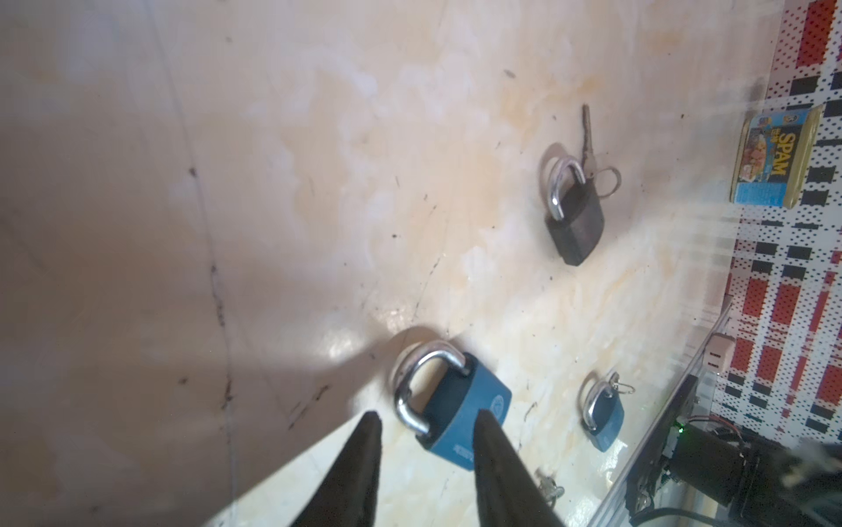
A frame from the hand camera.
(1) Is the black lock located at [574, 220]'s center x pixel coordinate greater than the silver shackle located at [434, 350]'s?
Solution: yes
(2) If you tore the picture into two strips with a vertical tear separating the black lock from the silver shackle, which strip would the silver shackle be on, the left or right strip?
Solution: left
